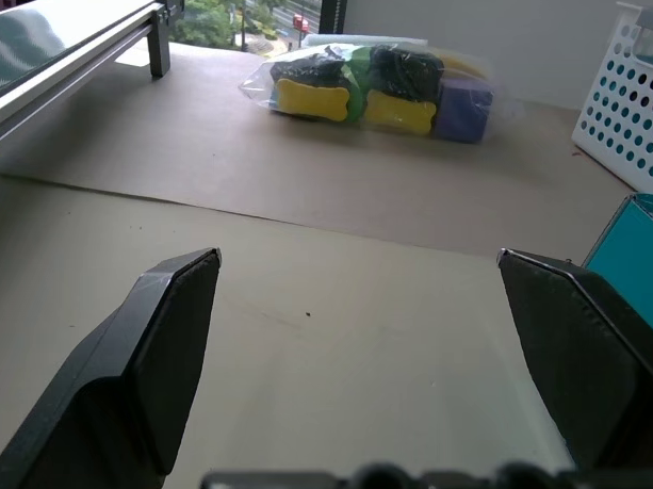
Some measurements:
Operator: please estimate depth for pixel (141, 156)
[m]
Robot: 0.298 m
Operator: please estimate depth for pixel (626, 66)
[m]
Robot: 0.360 m
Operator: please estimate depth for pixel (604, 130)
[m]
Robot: 0.385 m
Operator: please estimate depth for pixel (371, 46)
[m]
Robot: 0.373 m
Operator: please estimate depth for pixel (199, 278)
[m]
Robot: 0.088 m
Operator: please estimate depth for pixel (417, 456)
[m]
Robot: 0.145 m
